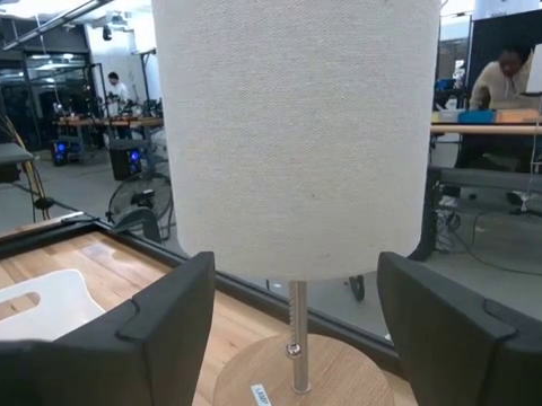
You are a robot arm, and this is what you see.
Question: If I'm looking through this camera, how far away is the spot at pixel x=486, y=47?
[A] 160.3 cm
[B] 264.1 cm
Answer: [B]

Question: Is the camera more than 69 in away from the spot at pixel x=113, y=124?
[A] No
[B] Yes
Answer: [B]

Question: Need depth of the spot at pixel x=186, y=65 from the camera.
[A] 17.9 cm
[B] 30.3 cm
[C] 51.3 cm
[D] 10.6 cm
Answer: [A]

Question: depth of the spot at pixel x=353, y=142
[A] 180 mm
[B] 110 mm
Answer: [A]

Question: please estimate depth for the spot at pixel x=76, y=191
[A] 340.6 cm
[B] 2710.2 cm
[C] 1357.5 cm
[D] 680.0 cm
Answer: [A]

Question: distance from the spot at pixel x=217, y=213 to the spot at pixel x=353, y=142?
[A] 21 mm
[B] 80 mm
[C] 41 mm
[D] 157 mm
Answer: [B]

